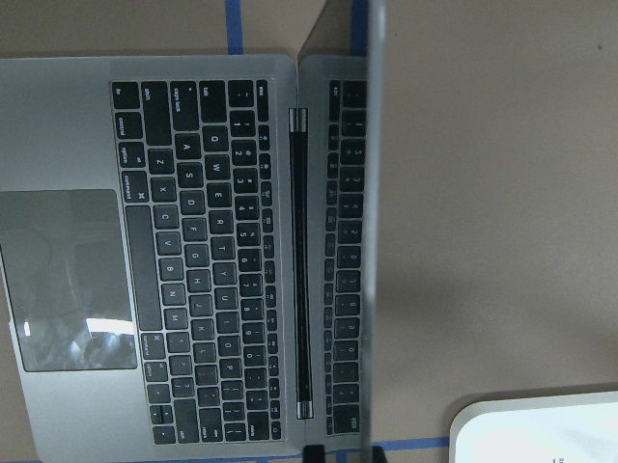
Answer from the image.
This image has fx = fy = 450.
Depth estimate for the spot at 212,339, please. Answer in cm.
around 33.8 cm
Depth estimate for the spot at 502,30, please. Answer in cm.
around 28.9 cm
Depth estimate for the spot at 34,231, please. Answer in cm.
around 31.6 cm
Depth estimate for the spot at 550,98, please. Answer in cm.
around 30.0 cm
